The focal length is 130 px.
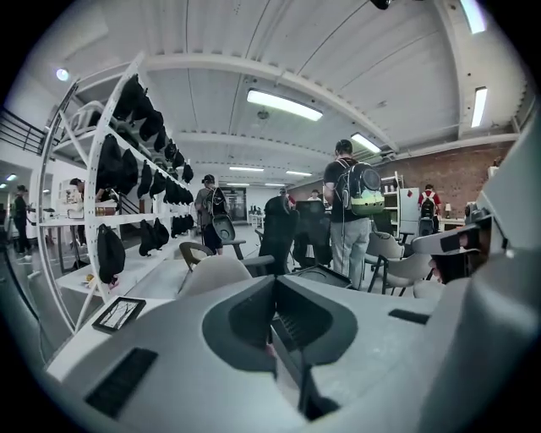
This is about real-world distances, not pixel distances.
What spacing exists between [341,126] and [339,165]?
2.125 metres

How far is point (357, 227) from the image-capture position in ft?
3.205

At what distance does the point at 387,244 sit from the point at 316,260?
29.65 inches

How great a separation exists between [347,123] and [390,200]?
2.398 meters

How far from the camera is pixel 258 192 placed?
4.987 meters

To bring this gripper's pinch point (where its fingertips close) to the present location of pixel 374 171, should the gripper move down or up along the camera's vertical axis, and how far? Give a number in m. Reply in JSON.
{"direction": "up", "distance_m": 0.370}

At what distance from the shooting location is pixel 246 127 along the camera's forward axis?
2416 mm

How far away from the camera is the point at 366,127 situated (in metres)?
1.892

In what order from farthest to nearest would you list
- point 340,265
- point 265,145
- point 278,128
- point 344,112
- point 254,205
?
point 254,205
point 265,145
point 278,128
point 344,112
point 340,265

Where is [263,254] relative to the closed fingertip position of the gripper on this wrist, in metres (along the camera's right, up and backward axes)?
(-0.096, -0.340, -1.044)

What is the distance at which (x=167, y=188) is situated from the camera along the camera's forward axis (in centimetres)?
104.1

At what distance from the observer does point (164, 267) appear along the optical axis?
5.007ft

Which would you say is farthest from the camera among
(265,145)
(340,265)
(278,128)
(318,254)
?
(265,145)

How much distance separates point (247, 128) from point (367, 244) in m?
2.993

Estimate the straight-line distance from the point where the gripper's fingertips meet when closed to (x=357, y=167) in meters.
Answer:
1.045

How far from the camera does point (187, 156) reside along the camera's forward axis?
10.679ft

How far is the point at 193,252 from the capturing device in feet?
4.559

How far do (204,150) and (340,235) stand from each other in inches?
151.39

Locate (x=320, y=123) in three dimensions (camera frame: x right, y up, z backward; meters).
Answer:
(1.006, 1.890, -2.248)

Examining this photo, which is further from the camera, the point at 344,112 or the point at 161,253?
the point at 344,112

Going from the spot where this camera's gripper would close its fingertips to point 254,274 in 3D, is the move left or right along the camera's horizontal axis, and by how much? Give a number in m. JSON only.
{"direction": "left", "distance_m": 0.122}

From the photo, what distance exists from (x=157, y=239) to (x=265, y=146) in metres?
3.039

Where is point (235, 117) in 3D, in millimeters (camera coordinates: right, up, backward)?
(-724, 1847, -2078)

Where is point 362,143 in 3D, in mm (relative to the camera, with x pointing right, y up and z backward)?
(1947, 1520, -2228)

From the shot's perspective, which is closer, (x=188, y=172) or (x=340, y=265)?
(x=340, y=265)

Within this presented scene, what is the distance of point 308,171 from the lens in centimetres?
485.9

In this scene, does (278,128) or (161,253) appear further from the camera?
(278,128)
